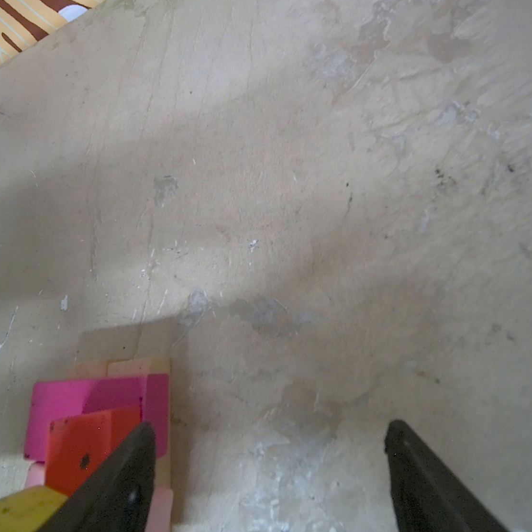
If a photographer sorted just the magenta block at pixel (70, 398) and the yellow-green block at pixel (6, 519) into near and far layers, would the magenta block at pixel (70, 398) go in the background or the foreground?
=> the background
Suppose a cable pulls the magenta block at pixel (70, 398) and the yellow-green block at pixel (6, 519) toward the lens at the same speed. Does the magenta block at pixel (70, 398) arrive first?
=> no
